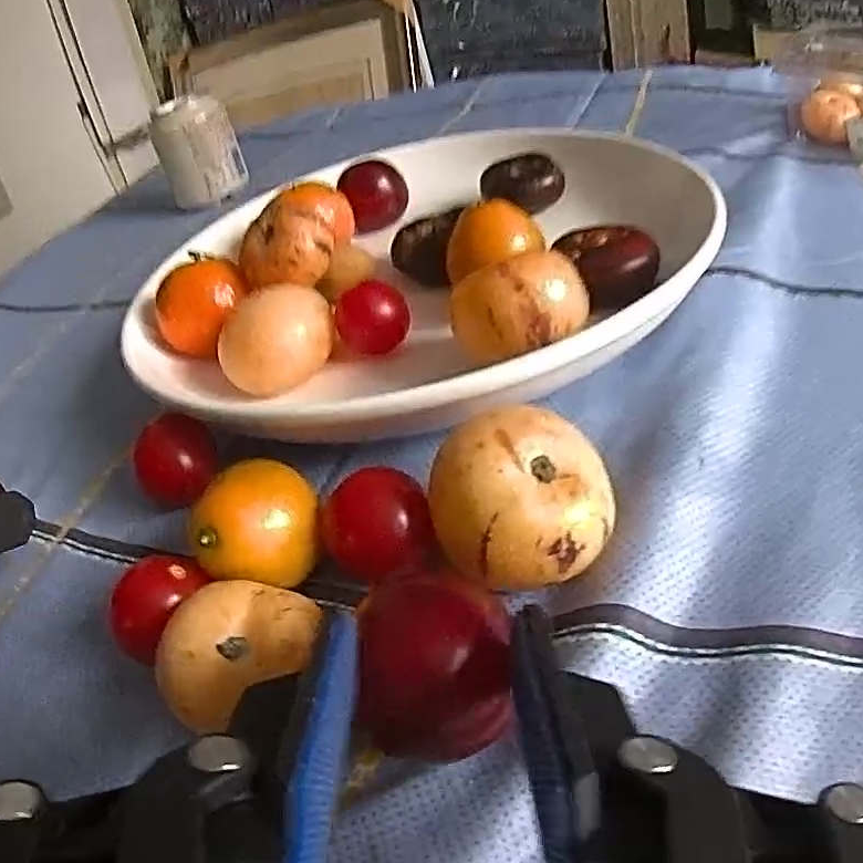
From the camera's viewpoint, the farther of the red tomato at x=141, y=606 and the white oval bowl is the white oval bowl.
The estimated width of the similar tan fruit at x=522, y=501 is 1.7 inches.
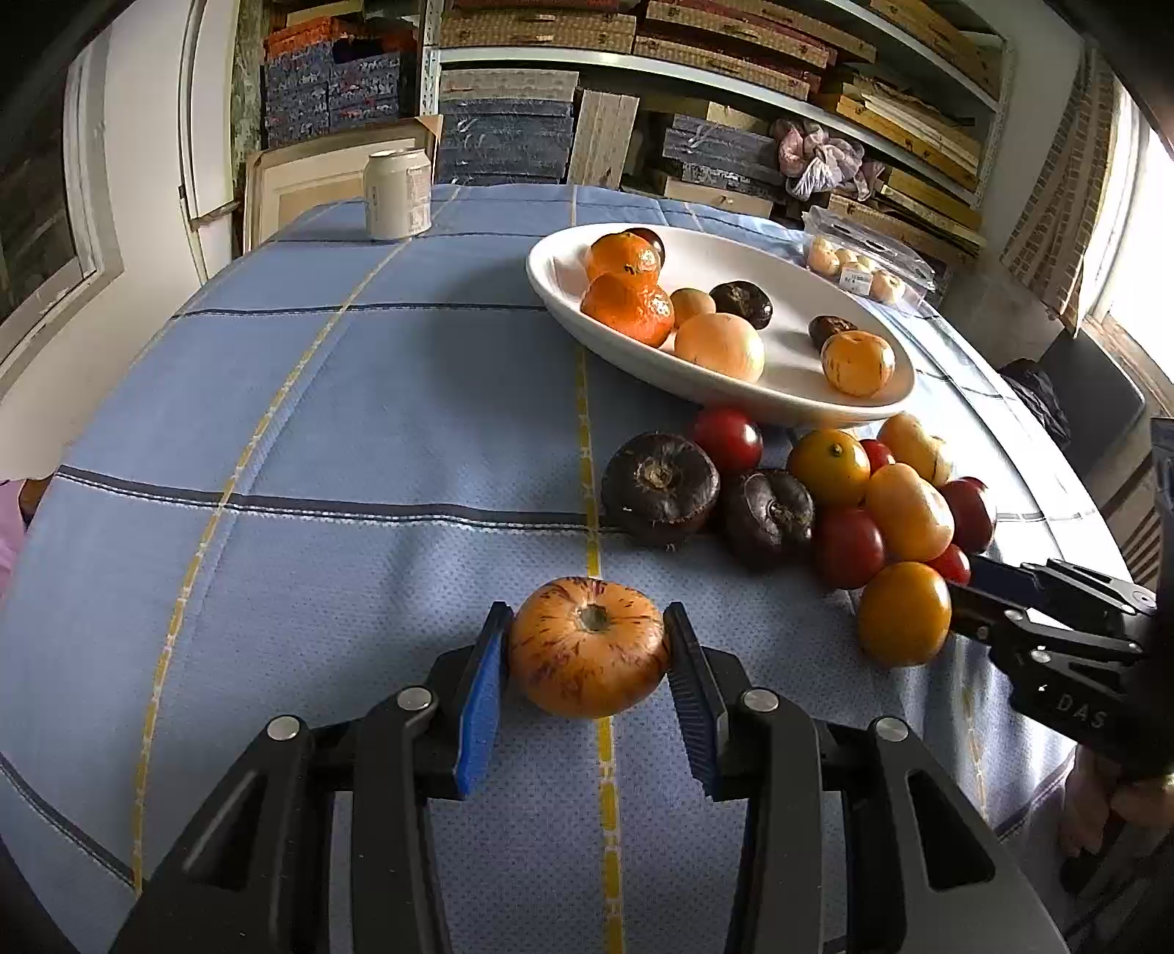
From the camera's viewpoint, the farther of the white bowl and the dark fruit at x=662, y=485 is the white bowl.
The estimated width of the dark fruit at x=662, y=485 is 1.6 inches.
